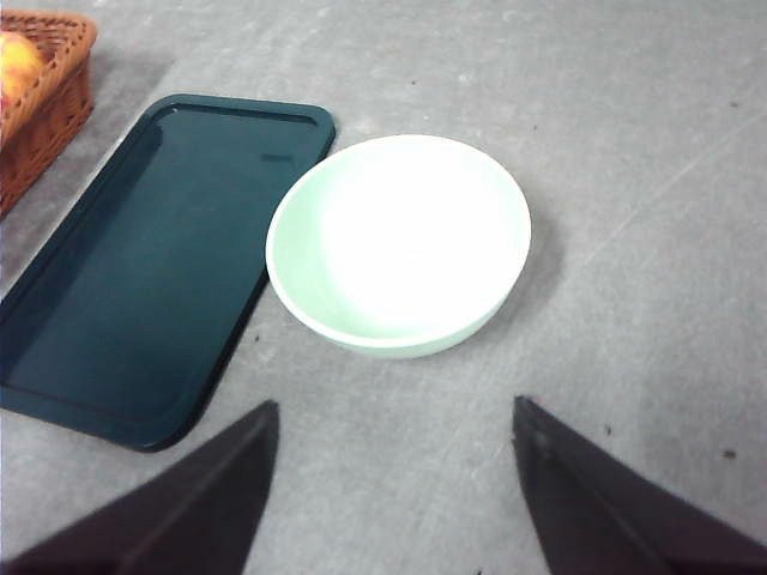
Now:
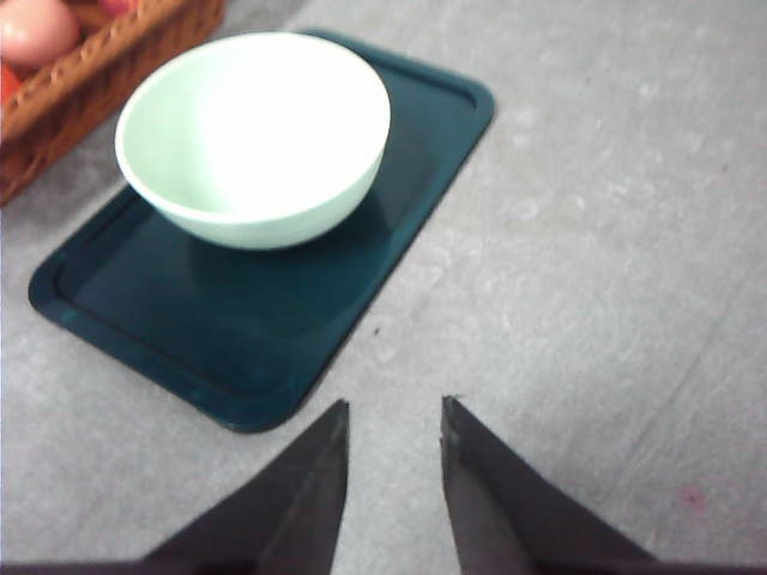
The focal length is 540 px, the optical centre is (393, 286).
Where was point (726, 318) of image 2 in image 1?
[546, 252]
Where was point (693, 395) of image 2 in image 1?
[524, 323]
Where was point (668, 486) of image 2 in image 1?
[510, 402]
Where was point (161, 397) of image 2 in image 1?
[79, 440]
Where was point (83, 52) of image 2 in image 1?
out of view
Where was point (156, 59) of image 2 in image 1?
[35, 158]
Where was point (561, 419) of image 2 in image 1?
[418, 371]
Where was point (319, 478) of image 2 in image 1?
on the gripper
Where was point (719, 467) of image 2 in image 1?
[551, 376]
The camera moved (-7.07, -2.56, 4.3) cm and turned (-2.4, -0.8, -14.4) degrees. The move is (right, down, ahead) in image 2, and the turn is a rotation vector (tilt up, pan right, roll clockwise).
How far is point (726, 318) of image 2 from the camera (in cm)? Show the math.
Match in image 1: (546, 252)
Lens distortion: small
Without the rotation = (546, 252) rotated by (2.4, 0.8, 14.4) degrees = (561, 270)
Shift in x = 561 − 726 = -165 px
Pixels from centre = 561 − 393 = 168 px
Depth = (focal length × move right − pixels from centre × move ahead) ÷ shift = (540 × (-7.07) − 168 × 4.3) ÷ (-165) = (-3817.8 − 722.4) ÷ (-165) = -4540.2 ÷ (-165) = 27.5 cm
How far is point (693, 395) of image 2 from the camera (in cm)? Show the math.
Match in image 1: (524, 323)
Lens distortion: small
Without the rotation = (524, 323) rotated by (2.4, 0.8, 14.4) degrees = (521, 333)
Shift in x = 521 − 693 = -172 px
Pixels from centre = 521 − 393 = 128 px
Depth = (focal length × move right − pixels from centre × move ahead) ÷ shift = (540 × (-7.07) − 128 × 4.3) ÷ (-172) = (-3817.8 − 550.4) ÷ (-172) = -4368.2 ÷ (-172) = 25.4 cm
